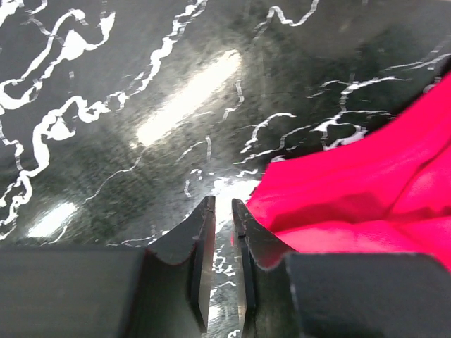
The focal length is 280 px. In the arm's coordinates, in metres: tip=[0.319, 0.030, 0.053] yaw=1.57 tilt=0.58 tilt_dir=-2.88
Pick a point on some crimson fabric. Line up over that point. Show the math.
Crimson fabric: pixel (373, 195)
Spot straight below the gripper: (234, 180)
Offset right in the image: about 0.087 m
Offset up in the image: about 0.001 m
Image right, in the arm's axes = (cos(yaw), sin(yaw)) = (cos(1.57), sin(1.57)) = (0.001, 1.000)
Image up, in the arm's axes = (-sin(yaw), cos(yaw)) = (-1.000, 0.001)
Move = offset right * image right + offset up * image up = 0.087 * (0.001, 1.000) + 0.001 * (-1.000, 0.001) = (-0.001, 0.087) m
Goal = tip + move = (0.319, 0.030) + (-0.001, 0.087) = (0.318, 0.117) m
Distance to move = sqrt((-0.001)^2 + 0.087^2) = 0.087 m
Lined up before the move (within 0.02 m)? 0.087 >= 0.02, so no
